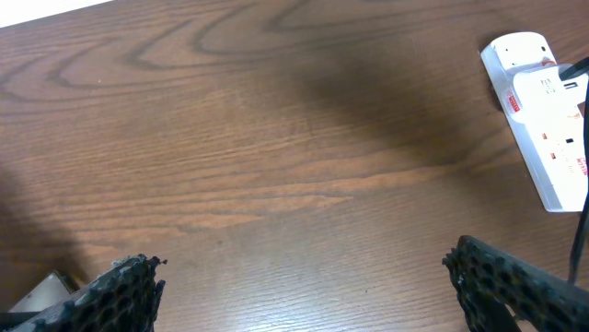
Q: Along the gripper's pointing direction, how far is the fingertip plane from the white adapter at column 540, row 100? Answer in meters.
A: 0.228 m
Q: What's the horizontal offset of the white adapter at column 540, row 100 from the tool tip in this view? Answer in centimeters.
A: Right 24.9 cm
